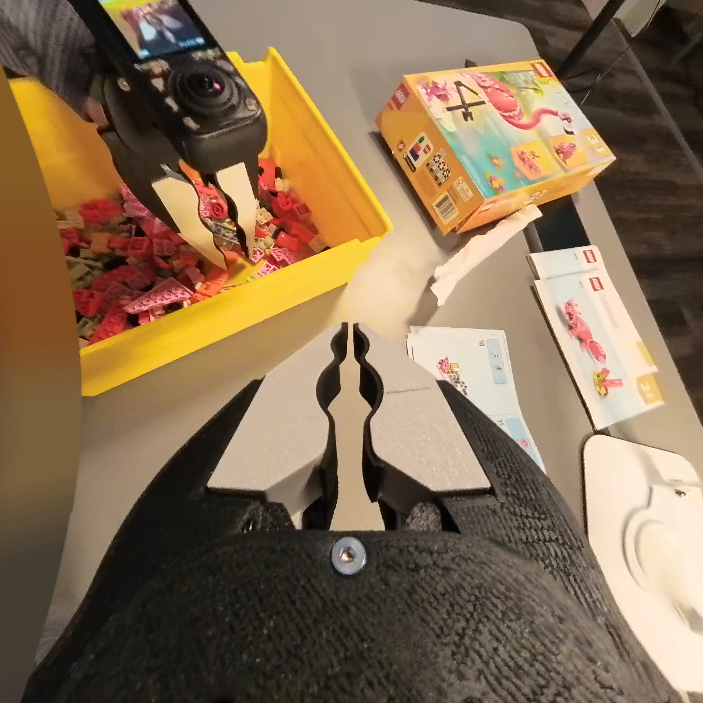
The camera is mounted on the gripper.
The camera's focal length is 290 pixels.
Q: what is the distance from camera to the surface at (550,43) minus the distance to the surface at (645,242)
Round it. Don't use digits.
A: forty-one centimetres
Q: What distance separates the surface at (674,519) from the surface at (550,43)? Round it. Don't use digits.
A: two hundred ninety-five centimetres
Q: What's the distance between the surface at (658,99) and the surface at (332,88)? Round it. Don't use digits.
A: three hundred eight centimetres
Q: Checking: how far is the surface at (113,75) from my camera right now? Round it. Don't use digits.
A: fifteen centimetres
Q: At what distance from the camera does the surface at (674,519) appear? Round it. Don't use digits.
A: thirty-three centimetres
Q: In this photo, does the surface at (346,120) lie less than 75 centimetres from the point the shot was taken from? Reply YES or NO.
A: YES
